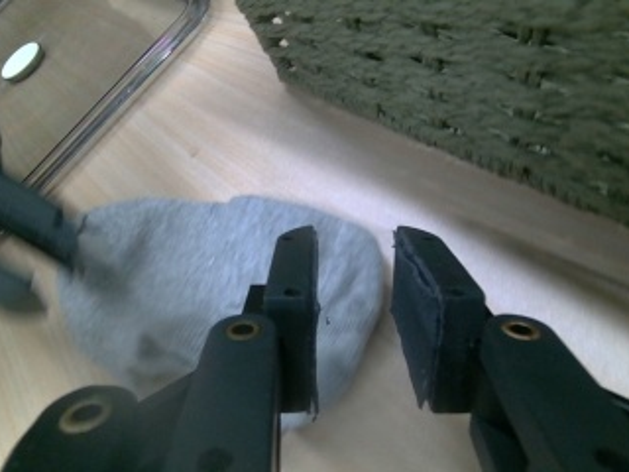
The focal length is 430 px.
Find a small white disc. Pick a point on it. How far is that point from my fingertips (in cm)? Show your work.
Where the fingertips would meet: at (351, 259), depth ≈ 11.2 cm
Small white disc: at (22, 59), depth ≈ 31.2 cm
Forward = object depth - fingertip depth = 31.2 - 11.2 = 20.0 cm
Right of the fingertips ≈ -22.6 cm
Down from the fingertips ≈ -13.5 cm
Straight-line distance = √(forward² + right² + down²) = √(20.0² + (-22.6)² + (-13.5)²) = 33.1 cm
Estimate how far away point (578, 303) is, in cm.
11.1
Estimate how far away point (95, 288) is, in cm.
16.7
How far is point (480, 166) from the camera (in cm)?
13.8
